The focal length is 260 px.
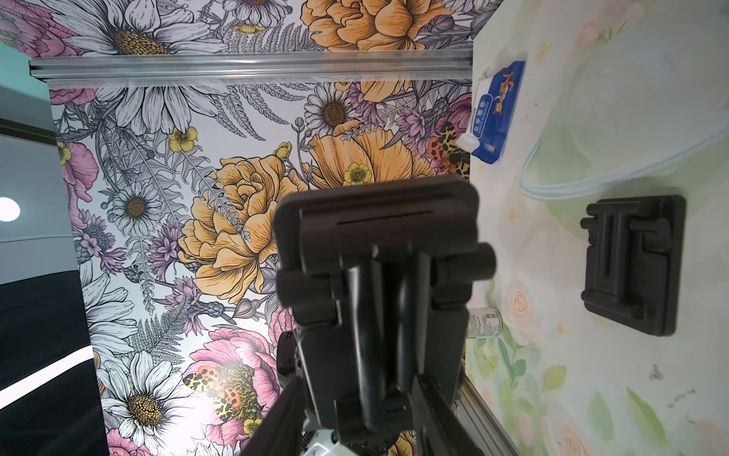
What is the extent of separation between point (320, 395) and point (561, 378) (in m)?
0.382

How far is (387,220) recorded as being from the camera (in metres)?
0.075

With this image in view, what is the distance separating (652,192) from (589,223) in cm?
5.0

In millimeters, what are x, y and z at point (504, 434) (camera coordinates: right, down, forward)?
(267, 333, 464)

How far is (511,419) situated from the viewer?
1.453ft

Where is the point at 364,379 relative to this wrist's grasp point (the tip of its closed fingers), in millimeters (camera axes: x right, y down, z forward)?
(2, -4, -4)

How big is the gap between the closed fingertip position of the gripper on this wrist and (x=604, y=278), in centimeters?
28.6

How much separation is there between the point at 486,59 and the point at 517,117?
0.156 metres

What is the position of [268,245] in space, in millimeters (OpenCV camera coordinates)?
(-221, 17, 629)

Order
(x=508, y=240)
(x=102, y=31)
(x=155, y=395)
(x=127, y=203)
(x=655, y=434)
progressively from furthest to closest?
(x=155, y=395)
(x=127, y=203)
(x=102, y=31)
(x=508, y=240)
(x=655, y=434)

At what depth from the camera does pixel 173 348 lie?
653 mm

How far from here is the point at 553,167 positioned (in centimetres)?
33.4

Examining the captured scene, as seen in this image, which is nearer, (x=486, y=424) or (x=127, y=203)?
(x=486, y=424)

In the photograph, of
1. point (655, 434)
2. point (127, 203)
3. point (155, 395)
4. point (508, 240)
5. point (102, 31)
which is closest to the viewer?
point (655, 434)

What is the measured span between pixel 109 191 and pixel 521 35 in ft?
2.906

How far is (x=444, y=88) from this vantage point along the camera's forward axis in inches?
23.50

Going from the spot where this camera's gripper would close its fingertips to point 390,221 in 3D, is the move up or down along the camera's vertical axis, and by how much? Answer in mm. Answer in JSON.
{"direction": "up", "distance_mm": 55}

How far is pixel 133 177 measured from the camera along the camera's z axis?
1.982ft

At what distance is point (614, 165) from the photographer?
260mm

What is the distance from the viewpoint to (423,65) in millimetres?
570

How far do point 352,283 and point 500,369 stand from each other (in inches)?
20.38

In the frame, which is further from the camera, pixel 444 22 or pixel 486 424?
pixel 486 424

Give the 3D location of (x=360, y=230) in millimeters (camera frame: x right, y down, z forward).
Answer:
(1, -2, 73)

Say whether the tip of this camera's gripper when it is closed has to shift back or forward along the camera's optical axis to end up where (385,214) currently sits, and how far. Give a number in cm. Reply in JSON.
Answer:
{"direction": "back", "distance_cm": 1.9}

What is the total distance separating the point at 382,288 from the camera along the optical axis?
79 millimetres

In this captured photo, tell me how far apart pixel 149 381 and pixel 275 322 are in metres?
0.363
